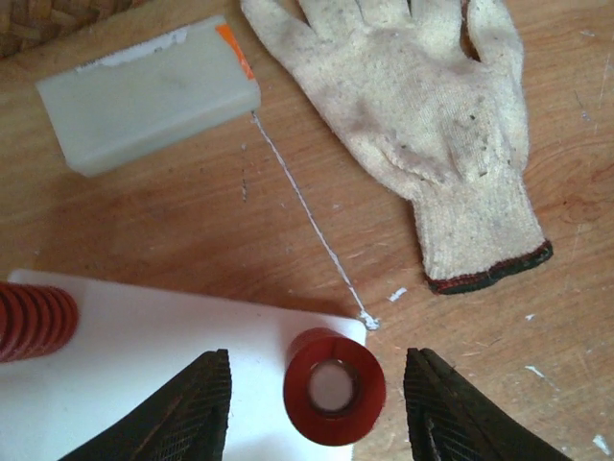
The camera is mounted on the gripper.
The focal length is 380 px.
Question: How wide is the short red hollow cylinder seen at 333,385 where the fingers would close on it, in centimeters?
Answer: 2.9

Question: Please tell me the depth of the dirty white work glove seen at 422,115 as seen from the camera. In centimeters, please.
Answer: 19.3

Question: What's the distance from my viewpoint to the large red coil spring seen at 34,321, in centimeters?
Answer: 13.2

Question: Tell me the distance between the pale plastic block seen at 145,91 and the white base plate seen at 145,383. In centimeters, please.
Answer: 13.4

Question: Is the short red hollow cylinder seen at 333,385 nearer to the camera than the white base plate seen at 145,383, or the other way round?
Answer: short red hollow cylinder

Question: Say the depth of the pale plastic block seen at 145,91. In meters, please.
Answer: 0.179

